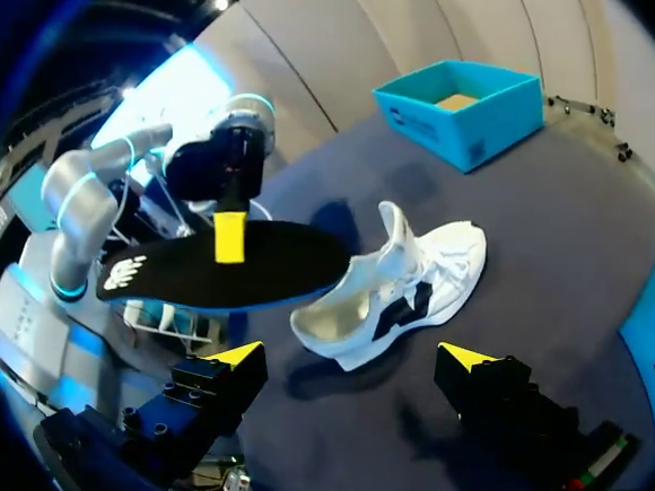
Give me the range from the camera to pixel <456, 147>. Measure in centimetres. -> Around 37.8 cm
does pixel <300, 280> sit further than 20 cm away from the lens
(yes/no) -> No
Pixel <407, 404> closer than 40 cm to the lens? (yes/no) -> Yes
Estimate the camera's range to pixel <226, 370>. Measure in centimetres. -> Around 7.0 cm
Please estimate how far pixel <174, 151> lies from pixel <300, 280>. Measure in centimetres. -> Around 19.4 cm
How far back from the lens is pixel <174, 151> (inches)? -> Around 7.9 in
